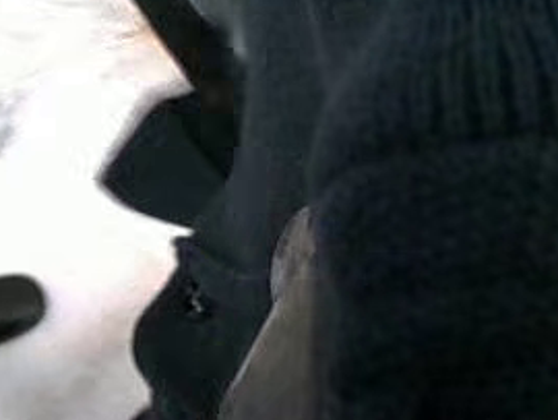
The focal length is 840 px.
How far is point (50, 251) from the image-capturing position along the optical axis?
2.837ft

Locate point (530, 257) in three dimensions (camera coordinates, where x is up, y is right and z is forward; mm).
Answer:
(-3, 17, 54)

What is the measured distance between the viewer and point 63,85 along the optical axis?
37.82 inches

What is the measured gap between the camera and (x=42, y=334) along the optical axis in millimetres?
830

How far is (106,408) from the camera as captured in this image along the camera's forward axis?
806mm

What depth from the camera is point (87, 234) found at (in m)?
0.883

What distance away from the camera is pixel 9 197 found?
88.4cm

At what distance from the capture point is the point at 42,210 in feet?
2.890

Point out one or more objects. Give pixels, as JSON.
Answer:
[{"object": "garment", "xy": [480, 123]}]

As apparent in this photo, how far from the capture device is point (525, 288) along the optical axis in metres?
0.054
